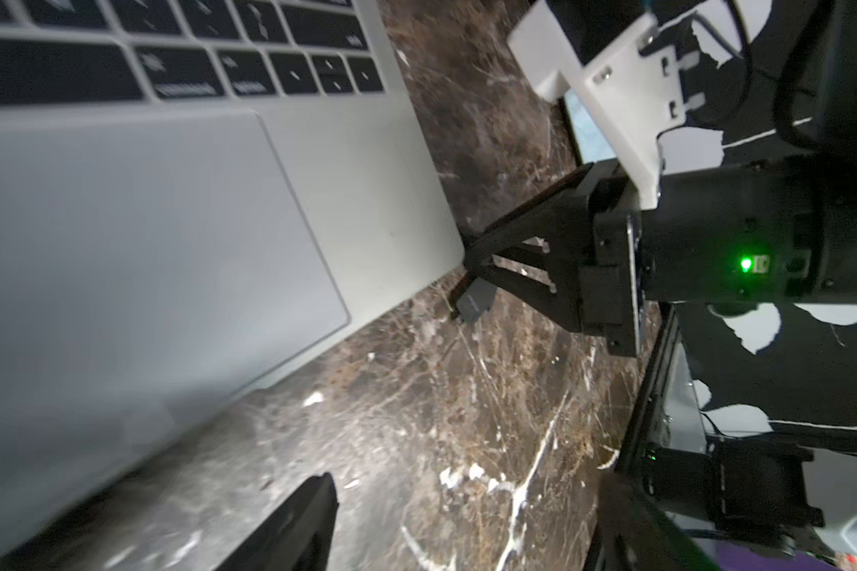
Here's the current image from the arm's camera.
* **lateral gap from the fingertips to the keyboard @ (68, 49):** Left 11 centimeters
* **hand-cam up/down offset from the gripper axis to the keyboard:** Up 10 centimeters
